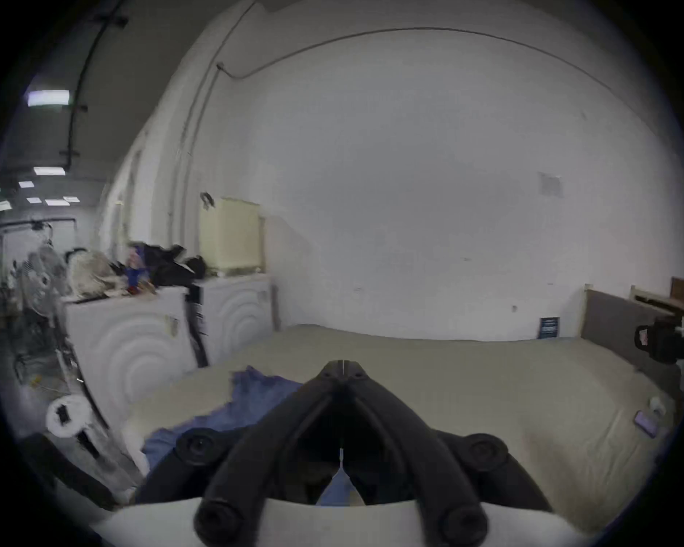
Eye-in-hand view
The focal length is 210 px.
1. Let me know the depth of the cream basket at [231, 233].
around 116.7 centimeters
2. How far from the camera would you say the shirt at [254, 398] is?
around 56.6 centimeters
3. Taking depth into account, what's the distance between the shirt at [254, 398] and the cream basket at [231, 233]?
around 98.2 centimeters
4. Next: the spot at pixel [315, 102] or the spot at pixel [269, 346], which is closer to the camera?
the spot at pixel [269, 346]
